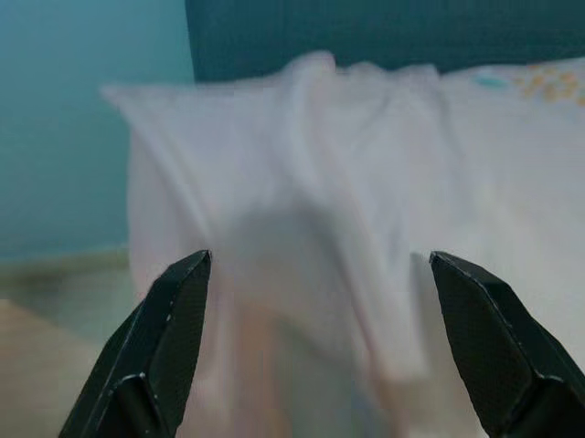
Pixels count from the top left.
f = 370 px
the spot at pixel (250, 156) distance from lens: 0.170 metres
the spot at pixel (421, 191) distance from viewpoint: 0.144 metres
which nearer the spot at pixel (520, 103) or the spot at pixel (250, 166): the spot at pixel (250, 166)
